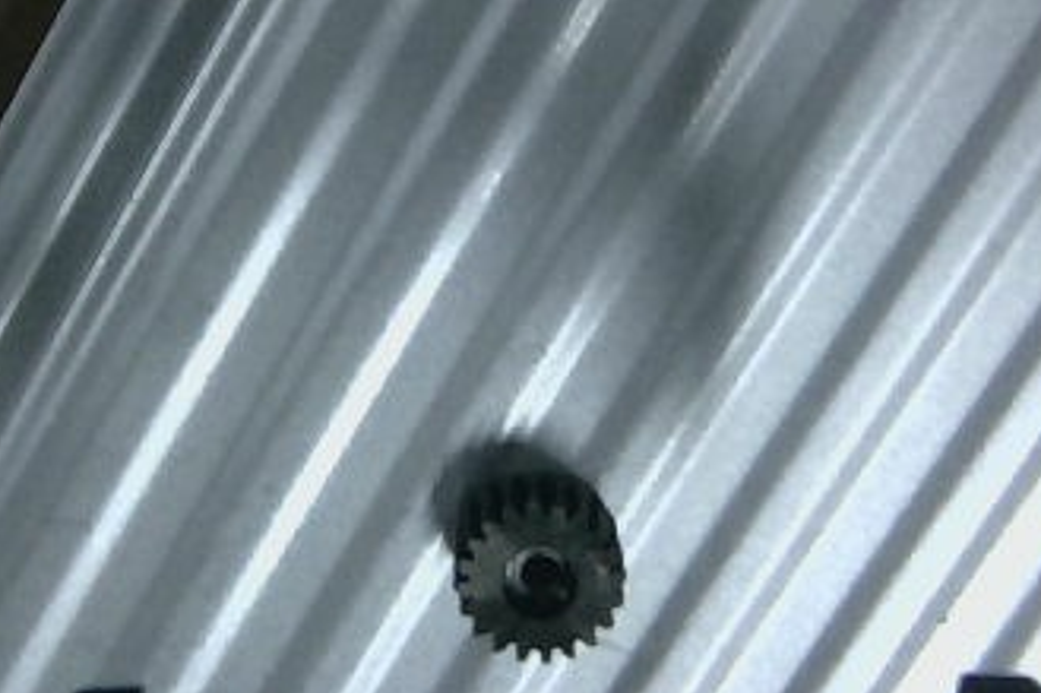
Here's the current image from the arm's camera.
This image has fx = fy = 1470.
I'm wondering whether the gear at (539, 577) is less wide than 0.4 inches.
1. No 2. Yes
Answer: 1.
